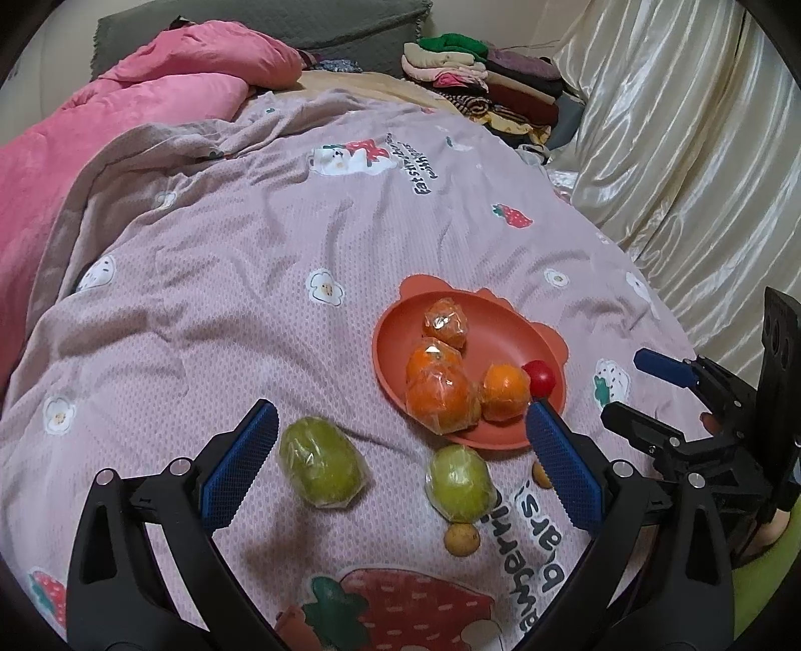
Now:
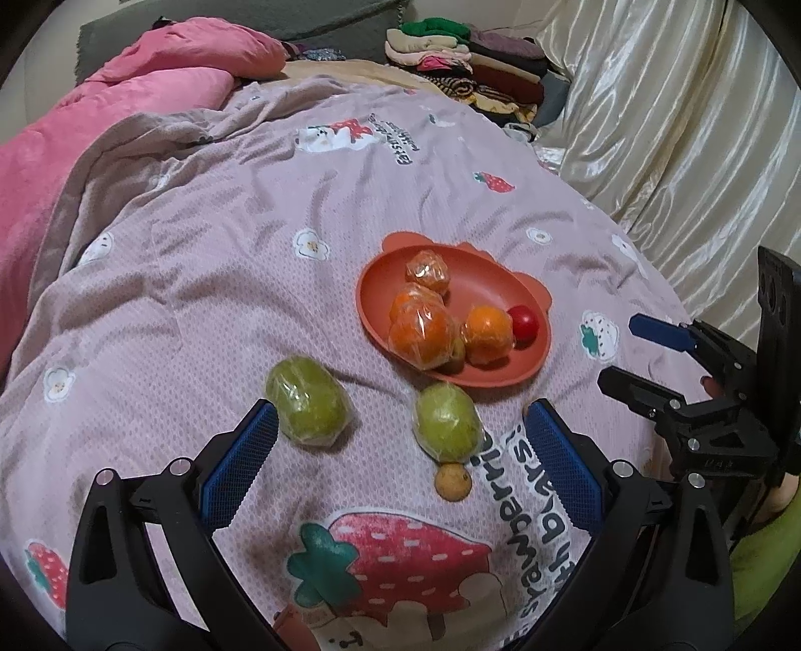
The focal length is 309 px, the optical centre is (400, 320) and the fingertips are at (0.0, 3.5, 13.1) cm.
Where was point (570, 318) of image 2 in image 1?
[585, 369]
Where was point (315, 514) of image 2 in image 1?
[327, 569]
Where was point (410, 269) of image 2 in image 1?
[428, 319]
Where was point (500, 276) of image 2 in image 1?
[519, 327]
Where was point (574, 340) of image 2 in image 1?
[587, 392]
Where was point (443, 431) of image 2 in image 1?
[457, 496]
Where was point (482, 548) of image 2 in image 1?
[486, 599]
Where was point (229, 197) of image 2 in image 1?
[239, 225]
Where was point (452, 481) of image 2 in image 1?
[462, 541]
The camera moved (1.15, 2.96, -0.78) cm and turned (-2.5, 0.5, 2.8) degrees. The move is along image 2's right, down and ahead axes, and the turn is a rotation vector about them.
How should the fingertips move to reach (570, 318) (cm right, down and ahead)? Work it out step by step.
Match in image 1: (585, 369)
Lens distortion: too large to triangulate
Depth ≈ 26.8 cm
Right of the camera ≈ 16.6 cm
Down from the camera ≈ -0.2 cm
Offset = (right, down, depth) − fingertips = (16.6, -0.2, 26.8) − (0.0, 3.5, 13.1) = (16.6, -3.7, 13.7) cm
Would the fingertips close on that exact spot? no
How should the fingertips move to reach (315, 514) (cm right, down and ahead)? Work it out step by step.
Match in image 1: (327, 569)
Lens distortion: too large to triangulate
Depth ≈ 14.5 cm
Right of the camera ≈ -4.8 cm
Down from the camera ≈ 11.0 cm
Offset = (right, down, depth) − fingertips = (-4.8, 11.0, 14.5) − (0.0, 3.5, 13.1) = (-4.8, 7.5, 1.4) cm
Would the fingertips close on that exact spot? no
